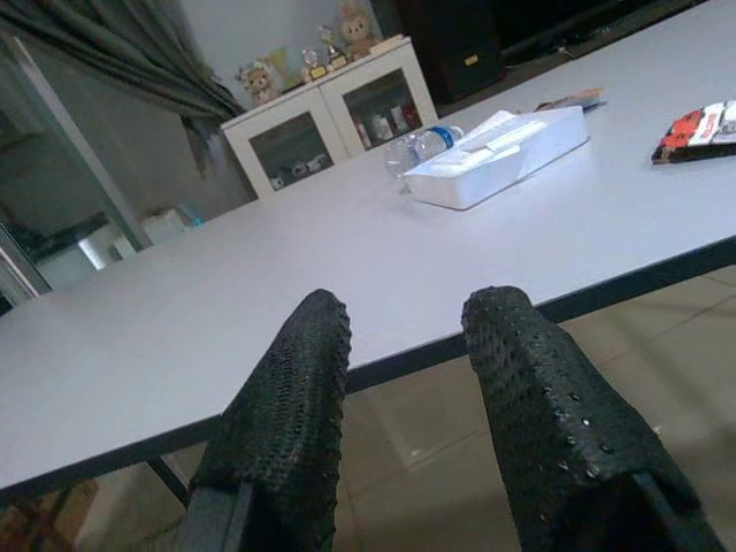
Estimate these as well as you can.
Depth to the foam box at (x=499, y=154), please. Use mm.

422 millimetres

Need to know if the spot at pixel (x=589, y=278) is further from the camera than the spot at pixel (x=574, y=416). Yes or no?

Yes

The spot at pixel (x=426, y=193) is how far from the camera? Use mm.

459 millimetres

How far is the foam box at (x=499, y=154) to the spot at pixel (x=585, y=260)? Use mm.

182 millimetres

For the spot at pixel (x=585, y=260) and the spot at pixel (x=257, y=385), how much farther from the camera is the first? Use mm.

202 millimetres

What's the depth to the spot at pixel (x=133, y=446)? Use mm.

298 millimetres

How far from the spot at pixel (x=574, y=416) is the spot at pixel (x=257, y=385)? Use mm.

44 millimetres

